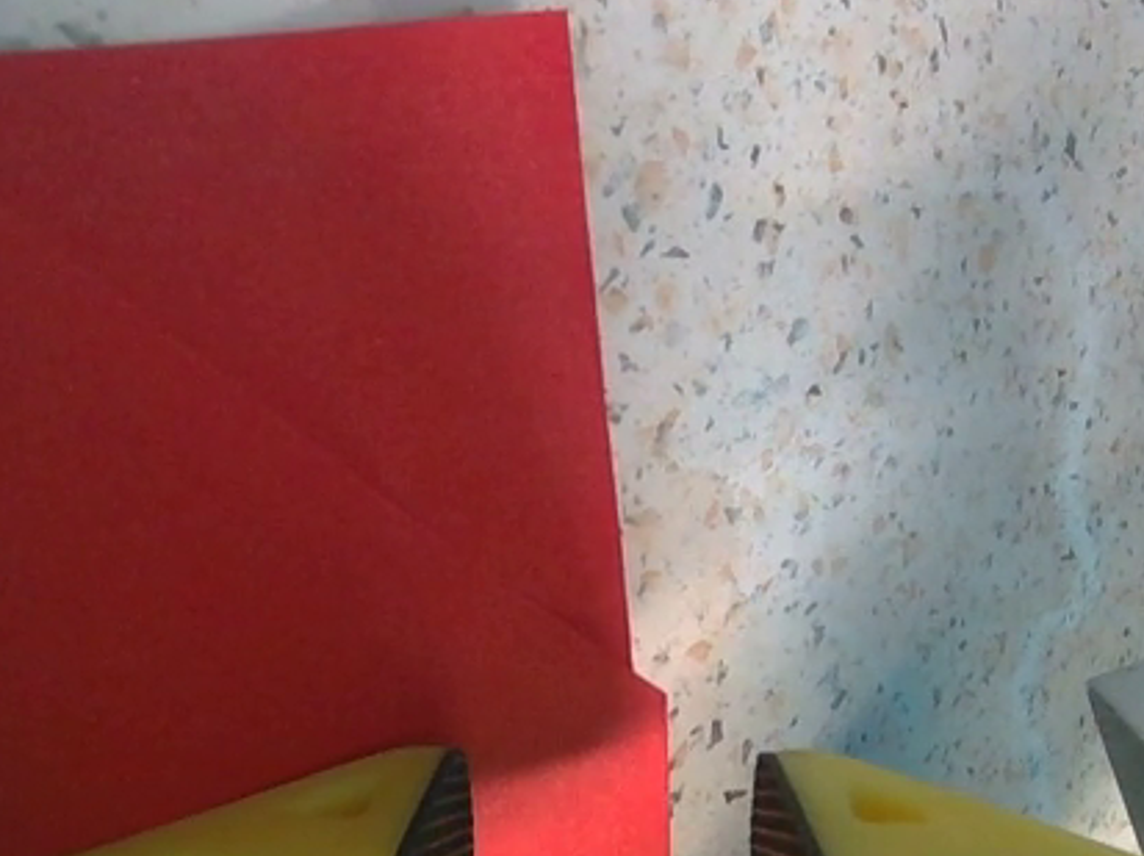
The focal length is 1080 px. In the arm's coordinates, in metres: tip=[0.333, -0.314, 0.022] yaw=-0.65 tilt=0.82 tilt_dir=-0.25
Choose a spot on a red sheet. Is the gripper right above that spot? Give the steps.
Red sheet: at (162, 480)
Going straight down, the gripper lands at: (537, 758)
Error right in the picture ≈ -0.032 m
Error up in the picture ≈ 0.032 m
Picture right, in the arm's axes = (cos(yaw), sin(yaw)) = (cos(-0.65), sin(-0.65)) = (0.796, -0.605)
Picture up, in the arm's axes = (-sin(yaw), cos(yaw)) = (0.605, 0.796)
Move = error right × picture right + error up × picture up = -0.032 × (0.796, -0.605) + 0.032 × (0.605, 0.796) = (-0.006, 0.045) m
Goal = tip + move = (0.333, -0.314) + (-0.006, 0.045) = (0.327, -0.269) m
Distance to move = √((-0.006)² + 0.045²) = 0.045 m
Lined up (within 0.02 m)? 0.045 ≥ 0.02, so no
